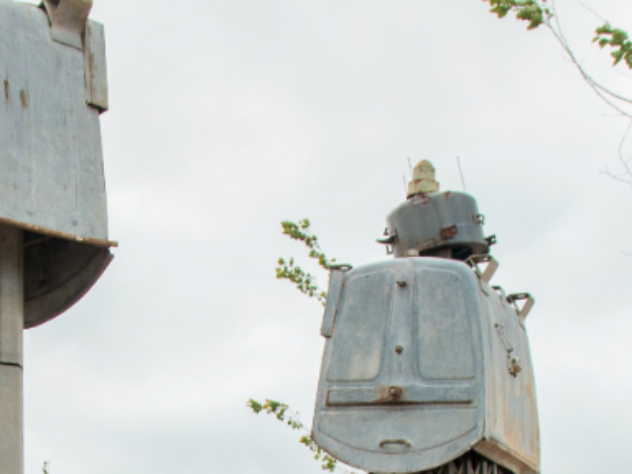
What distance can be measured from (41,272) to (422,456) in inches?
102

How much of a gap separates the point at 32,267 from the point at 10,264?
1.74 feet

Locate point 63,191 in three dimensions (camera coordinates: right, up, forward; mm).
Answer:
(-1140, 209, 6806)

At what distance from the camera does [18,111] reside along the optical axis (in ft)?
22.3

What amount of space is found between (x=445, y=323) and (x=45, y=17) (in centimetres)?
315

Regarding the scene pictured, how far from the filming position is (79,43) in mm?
7218

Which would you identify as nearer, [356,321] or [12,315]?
[12,315]

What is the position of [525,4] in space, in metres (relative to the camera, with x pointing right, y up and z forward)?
(1.02, 1.14, 7.74)

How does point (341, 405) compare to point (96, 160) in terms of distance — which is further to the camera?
point (341, 405)

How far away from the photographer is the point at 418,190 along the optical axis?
10053 mm

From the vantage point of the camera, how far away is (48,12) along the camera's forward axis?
7152 millimetres

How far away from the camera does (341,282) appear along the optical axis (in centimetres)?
927

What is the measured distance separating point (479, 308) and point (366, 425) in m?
0.97

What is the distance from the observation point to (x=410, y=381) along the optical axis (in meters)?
8.85

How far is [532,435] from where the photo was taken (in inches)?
377

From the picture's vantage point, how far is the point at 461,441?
28.5ft

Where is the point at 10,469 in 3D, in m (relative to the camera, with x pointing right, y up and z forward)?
(-1.35, -1.03, 6.57)

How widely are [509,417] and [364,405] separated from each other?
2.96 ft

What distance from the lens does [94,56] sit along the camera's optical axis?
725cm

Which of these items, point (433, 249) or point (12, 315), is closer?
point (12, 315)

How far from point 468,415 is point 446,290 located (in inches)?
31.4
